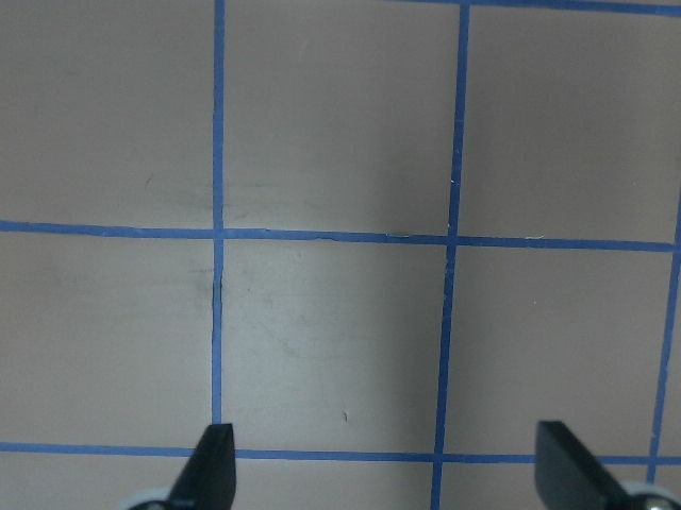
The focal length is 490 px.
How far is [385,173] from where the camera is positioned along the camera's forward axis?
50.2 centimetres

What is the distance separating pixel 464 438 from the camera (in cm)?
53.6

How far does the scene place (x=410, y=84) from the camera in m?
0.492

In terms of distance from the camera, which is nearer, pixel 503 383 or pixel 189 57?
pixel 189 57

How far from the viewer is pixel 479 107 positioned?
497 millimetres

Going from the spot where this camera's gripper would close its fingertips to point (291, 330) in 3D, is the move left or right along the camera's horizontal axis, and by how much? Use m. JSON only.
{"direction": "left", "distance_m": 0.069}

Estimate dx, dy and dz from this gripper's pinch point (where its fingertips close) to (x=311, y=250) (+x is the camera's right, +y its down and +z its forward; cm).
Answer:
(-4.7, -6.2, 34.8)

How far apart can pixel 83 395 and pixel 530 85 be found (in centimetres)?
56.4

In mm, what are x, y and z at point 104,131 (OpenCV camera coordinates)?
(-239, -123, 490)

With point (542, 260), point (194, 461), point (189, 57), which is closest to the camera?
point (194, 461)

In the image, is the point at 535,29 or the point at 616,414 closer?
the point at 535,29

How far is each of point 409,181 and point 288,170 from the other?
0.403 ft

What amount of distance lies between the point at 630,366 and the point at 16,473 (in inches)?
26.54

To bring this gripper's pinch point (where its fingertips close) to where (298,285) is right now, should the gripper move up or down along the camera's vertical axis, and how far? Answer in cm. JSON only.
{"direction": "up", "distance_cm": 2.6}

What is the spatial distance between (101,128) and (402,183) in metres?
0.306

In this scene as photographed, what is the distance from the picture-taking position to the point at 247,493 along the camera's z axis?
53.7 centimetres

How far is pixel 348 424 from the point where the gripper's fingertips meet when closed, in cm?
39.2

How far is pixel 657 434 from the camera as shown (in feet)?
1.774

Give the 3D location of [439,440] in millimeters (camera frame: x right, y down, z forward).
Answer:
(103, 203, 536)

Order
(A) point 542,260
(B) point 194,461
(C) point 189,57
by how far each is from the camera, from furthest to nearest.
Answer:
1. (A) point 542,260
2. (C) point 189,57
3. (B) point 194,461

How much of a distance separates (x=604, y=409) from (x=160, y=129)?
555 mm

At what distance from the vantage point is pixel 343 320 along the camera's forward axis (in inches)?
20.40

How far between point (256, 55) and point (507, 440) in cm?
48.2

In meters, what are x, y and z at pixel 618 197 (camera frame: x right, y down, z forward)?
(0.284, -0.059, 0.510)

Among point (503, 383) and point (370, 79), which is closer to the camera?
point (370, 79)

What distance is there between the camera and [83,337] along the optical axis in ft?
1.682

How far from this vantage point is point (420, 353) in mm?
524
